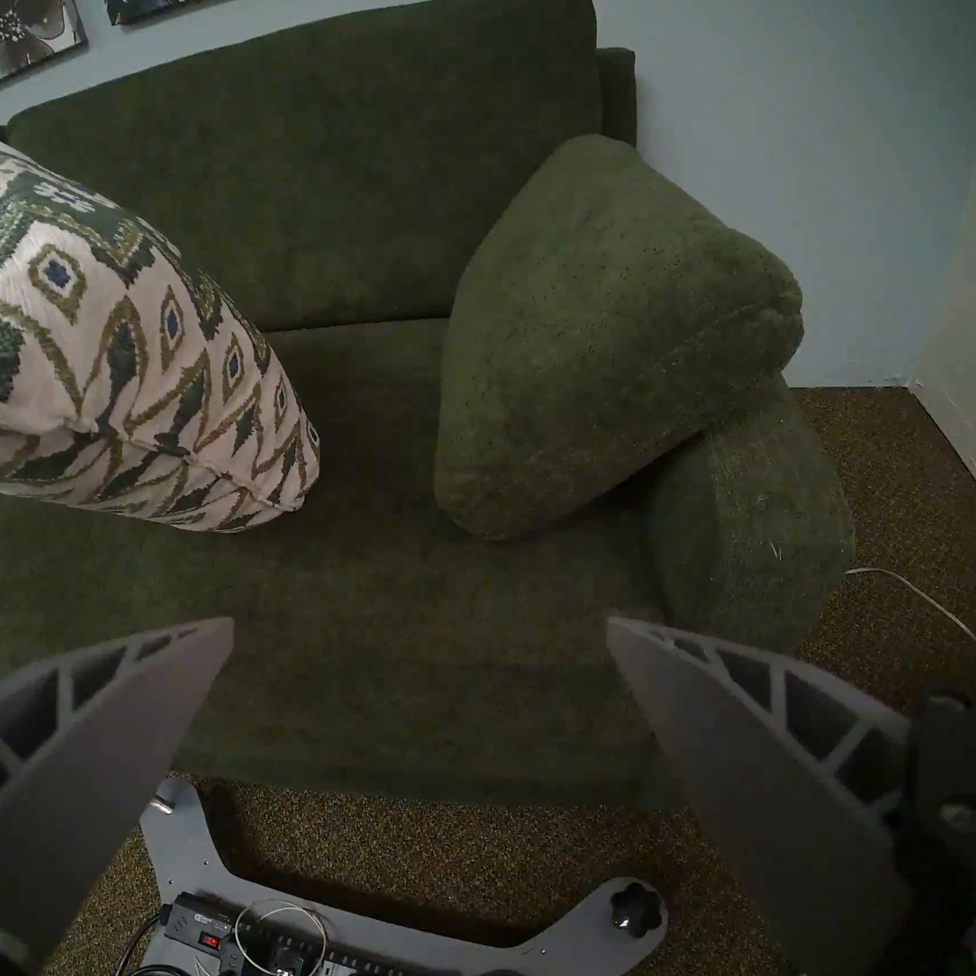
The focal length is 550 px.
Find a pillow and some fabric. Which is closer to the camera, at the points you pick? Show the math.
Pillow: pixel (618, 320), depth ≈ 33.7 cm
Fabric: pixel (335, 163), depth ≈ 75.4 cm
Comparison: 33.7 < 75.4
Answer: pillow
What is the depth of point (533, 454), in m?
0.384
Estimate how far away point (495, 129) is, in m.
0.702
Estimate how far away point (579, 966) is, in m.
0.555
